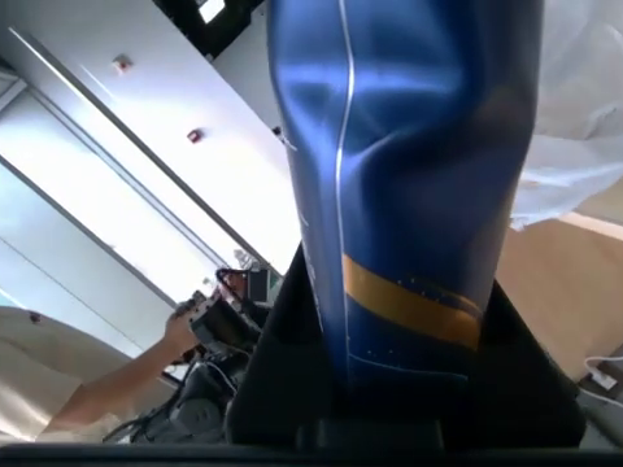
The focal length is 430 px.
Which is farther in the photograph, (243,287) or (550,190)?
(243,287)

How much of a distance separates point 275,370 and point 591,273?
1.354 m

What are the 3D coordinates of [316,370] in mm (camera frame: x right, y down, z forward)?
(1, 24, 75)

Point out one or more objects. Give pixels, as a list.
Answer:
- pouch (405, 155)

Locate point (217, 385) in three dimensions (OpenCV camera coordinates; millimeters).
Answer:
(-113, 187, 526)

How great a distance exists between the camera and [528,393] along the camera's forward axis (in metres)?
0.068

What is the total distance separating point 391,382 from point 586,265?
133.0 centimetres

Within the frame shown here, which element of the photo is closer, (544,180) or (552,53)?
(544,180)

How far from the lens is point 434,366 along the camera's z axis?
6.5 cm

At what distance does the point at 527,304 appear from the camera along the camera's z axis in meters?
1.184

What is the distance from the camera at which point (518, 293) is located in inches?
46.21

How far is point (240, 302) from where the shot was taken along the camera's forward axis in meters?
0.530

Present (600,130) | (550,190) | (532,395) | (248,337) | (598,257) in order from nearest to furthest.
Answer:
(532,395) < (550,190) < (600,130) < (248,337) < (598,257)

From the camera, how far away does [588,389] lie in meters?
1.228

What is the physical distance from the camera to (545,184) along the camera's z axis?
0.331 m

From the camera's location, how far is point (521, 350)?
0.247 feet

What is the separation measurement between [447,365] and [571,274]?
1315mm

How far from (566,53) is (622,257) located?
2.989 feet
